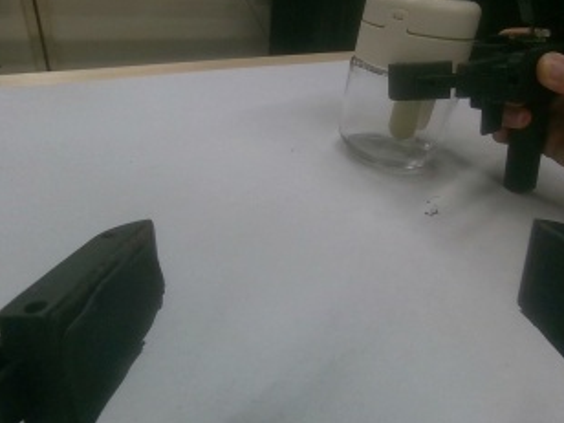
Q1. Is the camera closer to pixel (271, 136) than to pixel (99, 79)?
1) No
2) Yes
A1. 2

Q2. Need depth of pixel (196, 105) from the camera.
1) 14.3 in
2) 21.1 in
3) 9.7 in
4) 6.6 in
A2. 1

Q3. Find the depth of pixel (136, 314).
1) 1.4 in
2) 3.1 in
3) 6.7 in
4) 14.4 in
A3. 2

Q4. Which one is deeper in the image, pixel (211, 343) or pixel (255, 19)?
1) pixel (255, 19)
2) pixel (211, 343)
A4. 1

Q5. Depth to pixel (306, 315), please.
1) 12.7 in
2) 7.0 in
3) 22.9 in
A5. 2

